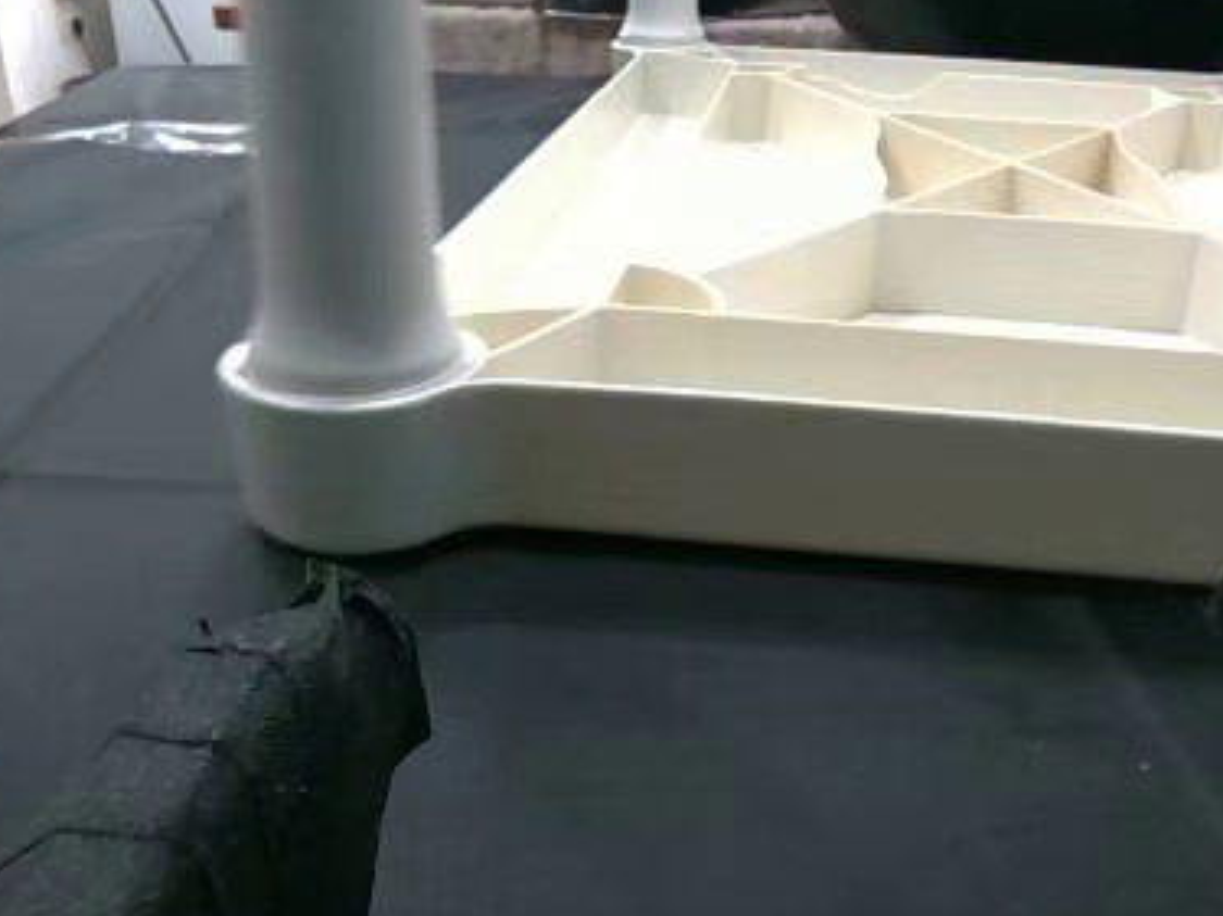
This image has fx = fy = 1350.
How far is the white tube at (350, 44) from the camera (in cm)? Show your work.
True size ≈ 3.1 cm
Opposite edges: (249, 49), (425, 42)
Size in the image = √((425 − 249)² + (49 − 42)²) = 176 px
Depth = focal length × true size / size in the image = 1350 × 3.1 / 176 = 23.8 cm
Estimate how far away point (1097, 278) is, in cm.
40.2
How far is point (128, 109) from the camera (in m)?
0.655
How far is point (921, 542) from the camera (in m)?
0.277
